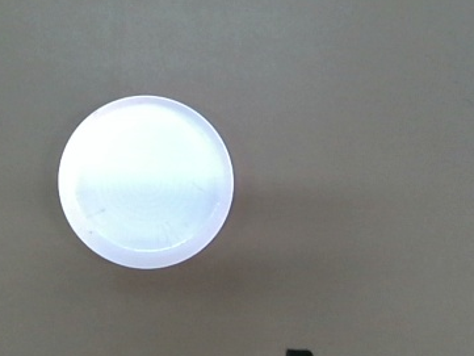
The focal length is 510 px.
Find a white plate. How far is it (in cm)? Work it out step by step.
Position in the image: (146, 184)
Opposite edges: (84, 120), (207, 244)
Apparent span = sqrt((207 - 84)^2 + (244 - 120)^2) = 175 px
True span: about 18.4 cm
Depth = focal length * true span / apparent span = 510 * 18.4 / 175 = 53.6 cm
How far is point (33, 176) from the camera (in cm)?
55.4
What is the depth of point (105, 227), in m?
0.552
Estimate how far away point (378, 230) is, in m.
0.551
